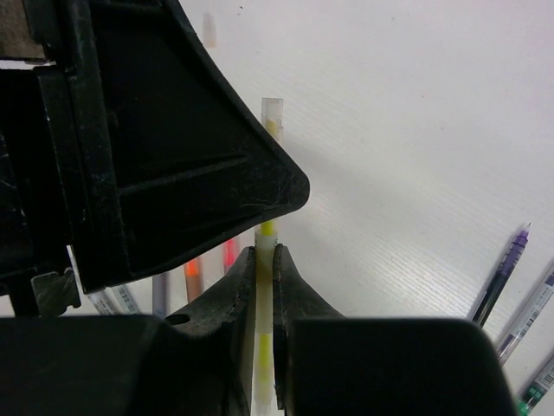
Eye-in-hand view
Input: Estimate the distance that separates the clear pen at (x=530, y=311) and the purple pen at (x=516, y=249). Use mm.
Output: Approximately 48 mm.
